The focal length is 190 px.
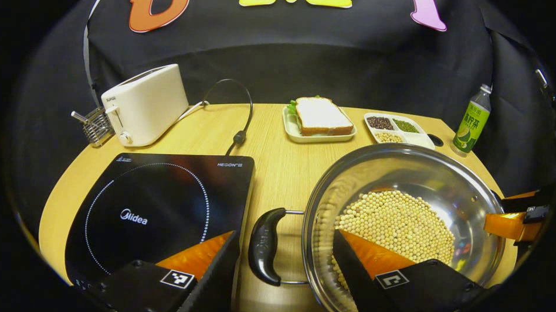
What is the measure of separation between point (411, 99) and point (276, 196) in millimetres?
635

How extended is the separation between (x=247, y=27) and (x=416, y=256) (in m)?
0.66

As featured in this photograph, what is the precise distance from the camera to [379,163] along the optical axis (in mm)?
204

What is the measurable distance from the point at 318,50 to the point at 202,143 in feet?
1.41

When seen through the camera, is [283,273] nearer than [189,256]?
No

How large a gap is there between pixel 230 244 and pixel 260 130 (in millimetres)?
290

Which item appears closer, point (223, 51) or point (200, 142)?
point (200, 142)

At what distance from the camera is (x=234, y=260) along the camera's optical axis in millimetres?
125

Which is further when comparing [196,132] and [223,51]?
[223,51]

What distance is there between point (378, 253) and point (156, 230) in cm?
19.8

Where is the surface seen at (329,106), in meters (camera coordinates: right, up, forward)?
(0.110, 0.122, 0.383)

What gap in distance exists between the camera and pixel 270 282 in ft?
0.32

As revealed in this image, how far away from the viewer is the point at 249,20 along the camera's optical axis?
39.3cm

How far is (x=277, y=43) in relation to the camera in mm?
443

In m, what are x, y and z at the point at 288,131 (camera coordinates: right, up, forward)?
(0.021, 0.054, 0.361)

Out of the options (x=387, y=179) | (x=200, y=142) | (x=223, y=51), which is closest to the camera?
(x=387, y=179)

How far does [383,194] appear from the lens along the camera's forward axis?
21.4 cm

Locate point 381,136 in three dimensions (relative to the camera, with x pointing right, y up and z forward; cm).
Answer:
(20.0, 4.3, 32.2)

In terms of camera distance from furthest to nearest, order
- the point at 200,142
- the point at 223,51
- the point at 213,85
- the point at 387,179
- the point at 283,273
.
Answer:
1. the point at 213,85
2. the point at 223,51
3. the point at 200,142
4. the point at 387,179
5. the point at 283,273

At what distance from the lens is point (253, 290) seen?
14.0 centimetres

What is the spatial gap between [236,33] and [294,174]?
0.48 metres

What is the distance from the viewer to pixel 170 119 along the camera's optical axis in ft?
1.29

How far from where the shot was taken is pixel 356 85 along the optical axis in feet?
1.71
